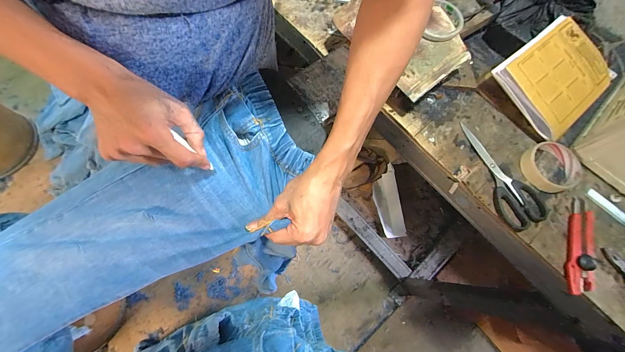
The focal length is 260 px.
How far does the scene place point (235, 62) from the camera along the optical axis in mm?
357

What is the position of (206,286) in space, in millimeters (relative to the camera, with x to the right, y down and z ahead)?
(-472, 490, 1166)

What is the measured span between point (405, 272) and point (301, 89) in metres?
1.01

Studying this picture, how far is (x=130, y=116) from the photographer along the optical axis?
10.54 inches

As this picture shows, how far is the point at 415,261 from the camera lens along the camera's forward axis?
1.18 meters

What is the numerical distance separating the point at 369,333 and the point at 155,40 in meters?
1.24

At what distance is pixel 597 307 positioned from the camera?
1.258 ft

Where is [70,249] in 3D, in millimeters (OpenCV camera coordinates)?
(-304, 92, 330)

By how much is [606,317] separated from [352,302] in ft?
2.93

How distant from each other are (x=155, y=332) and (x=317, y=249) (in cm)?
76.2

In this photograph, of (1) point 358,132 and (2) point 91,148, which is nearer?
(1) point 358,132

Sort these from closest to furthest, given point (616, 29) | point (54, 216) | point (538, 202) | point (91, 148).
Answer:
point (54, 216) < point (538, 202) < point (616, 29) < point (91, 148)

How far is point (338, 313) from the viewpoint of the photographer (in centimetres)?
114.3

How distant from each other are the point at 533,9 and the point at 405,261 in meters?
0.97

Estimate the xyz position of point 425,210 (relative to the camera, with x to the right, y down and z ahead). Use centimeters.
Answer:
(53.6, 16.3, 124.8)

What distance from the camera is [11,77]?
1517 millimetres

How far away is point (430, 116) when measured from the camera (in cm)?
46.6

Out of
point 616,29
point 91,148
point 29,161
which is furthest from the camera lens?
point 29,161

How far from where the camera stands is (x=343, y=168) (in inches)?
13.04

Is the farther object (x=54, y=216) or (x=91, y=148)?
(x=91, y=148)

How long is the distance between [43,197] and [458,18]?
1.84 m

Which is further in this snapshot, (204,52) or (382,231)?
(382,231)

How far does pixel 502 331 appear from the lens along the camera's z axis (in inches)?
43.77
